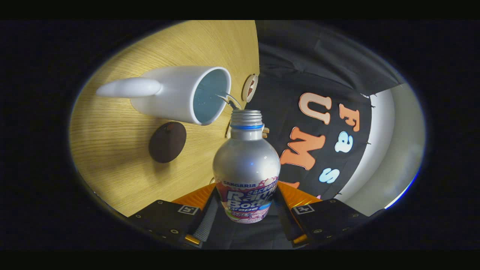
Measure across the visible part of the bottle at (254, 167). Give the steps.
Real size ≈ 6.1 cm
Opposite edges: (213, 158), (279, 173)
Size in the image = √((279 − 213)² + (173 − 158)²) = 68 px
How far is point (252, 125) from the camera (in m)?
0.097
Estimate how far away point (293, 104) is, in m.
0.713
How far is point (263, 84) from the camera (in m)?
0.720
